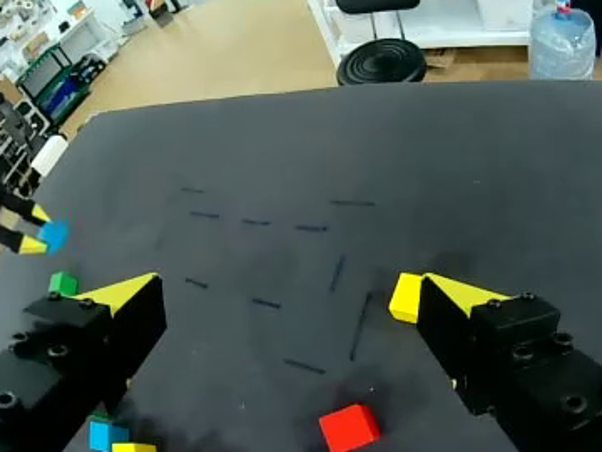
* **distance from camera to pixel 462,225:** 0.28m
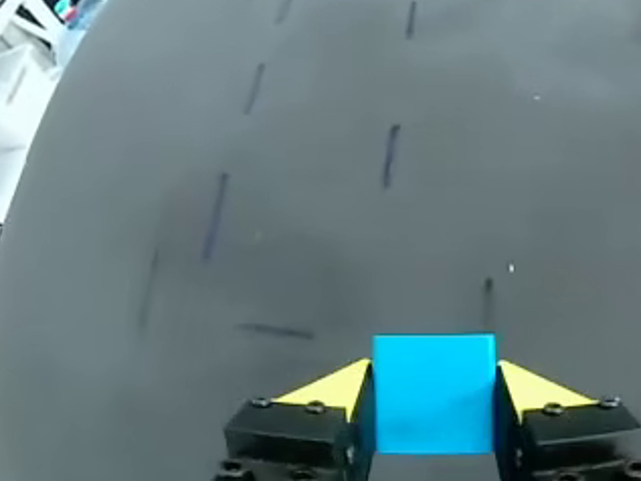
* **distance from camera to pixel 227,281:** 0.20m
